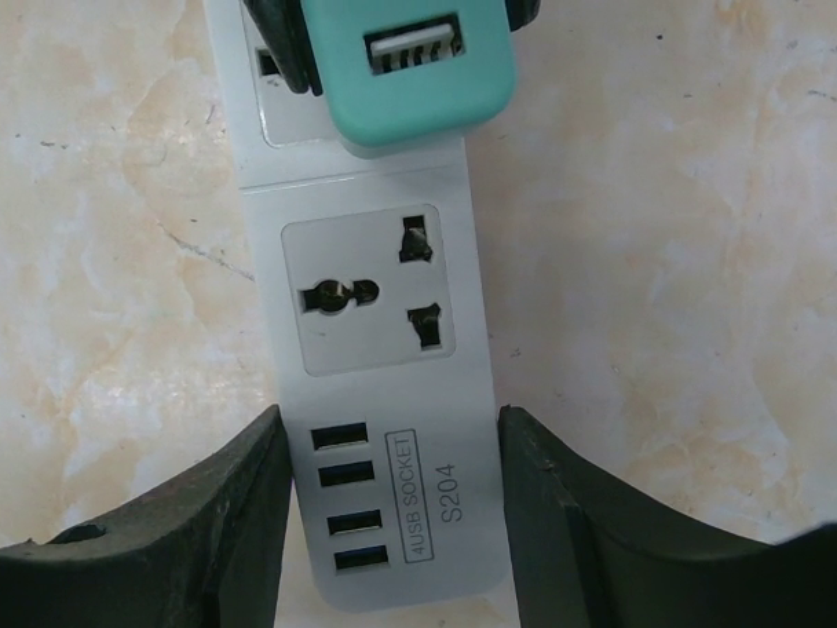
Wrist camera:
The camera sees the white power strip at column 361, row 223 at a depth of 12.7 cm.
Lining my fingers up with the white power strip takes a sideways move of 0.9 cm left.
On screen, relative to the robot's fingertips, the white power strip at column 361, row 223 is higher.
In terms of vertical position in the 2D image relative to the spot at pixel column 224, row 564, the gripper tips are further up.
